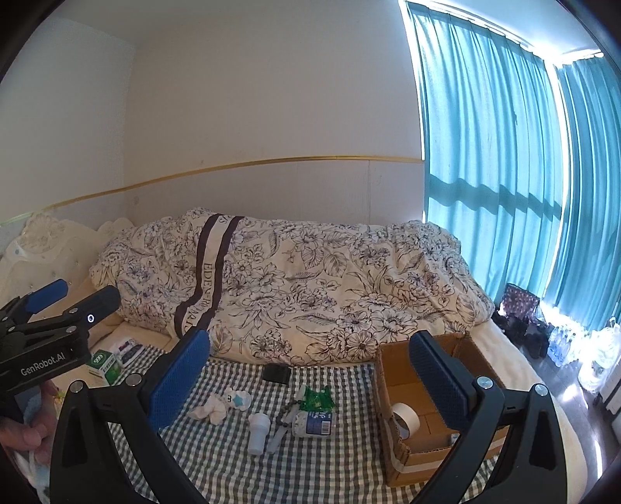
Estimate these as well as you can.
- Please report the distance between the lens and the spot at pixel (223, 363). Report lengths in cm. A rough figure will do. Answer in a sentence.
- The range from the camera to the spot at pixel (223, 363) is 62 cm.
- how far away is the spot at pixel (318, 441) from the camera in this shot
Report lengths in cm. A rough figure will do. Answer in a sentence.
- Seen from the camera, the spot at pixel (318, 441) lies at a depth of 40 cm.
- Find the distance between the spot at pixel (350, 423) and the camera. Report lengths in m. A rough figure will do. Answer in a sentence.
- The depth of the spot at pixel (350, 423) is 0.43 m.
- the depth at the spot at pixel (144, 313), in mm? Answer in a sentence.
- In this image, the depth of the spot at pixel (144, 313) is roughly 688 mm.
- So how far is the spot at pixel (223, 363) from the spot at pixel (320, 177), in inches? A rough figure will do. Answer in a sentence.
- The spot at pixel (320, 177) lies at a distance from the spot at pixel (223, 363) of about 41 in.
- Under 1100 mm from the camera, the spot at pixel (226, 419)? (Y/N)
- Y
